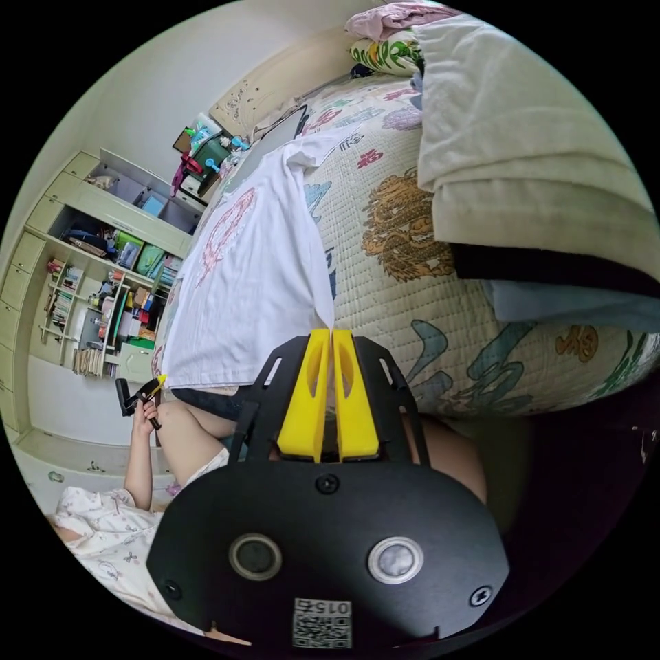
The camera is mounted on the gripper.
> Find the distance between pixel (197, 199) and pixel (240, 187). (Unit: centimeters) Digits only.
272.3
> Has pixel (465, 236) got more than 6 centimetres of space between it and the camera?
yep
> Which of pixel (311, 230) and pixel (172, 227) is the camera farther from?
pixel (172, 227)
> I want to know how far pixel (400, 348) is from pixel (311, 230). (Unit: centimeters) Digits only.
29.6
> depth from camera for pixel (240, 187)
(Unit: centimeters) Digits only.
74.0
